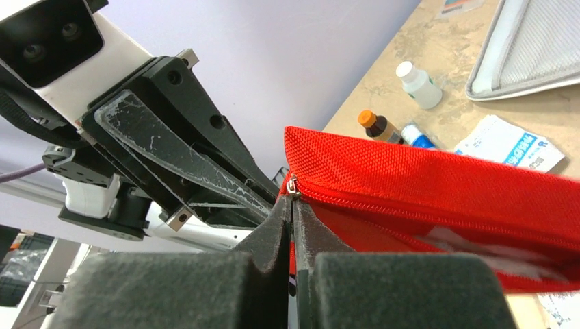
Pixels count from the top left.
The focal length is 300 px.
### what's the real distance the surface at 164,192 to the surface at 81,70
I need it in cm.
8.2 cm

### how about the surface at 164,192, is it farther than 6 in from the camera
yes

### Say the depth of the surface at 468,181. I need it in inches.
4.9 in

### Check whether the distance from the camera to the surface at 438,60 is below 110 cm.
yes

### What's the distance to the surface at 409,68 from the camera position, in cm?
48.8 cm

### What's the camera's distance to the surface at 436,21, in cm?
62.5 cm

